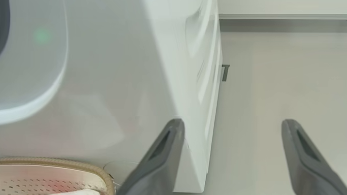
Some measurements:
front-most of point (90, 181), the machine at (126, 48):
The machine at (126, 48)
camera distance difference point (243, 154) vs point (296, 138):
447 mm
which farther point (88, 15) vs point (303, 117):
Point (303, 117)
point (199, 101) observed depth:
446 mm
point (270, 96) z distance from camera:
667 mm
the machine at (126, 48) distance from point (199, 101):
212 mm
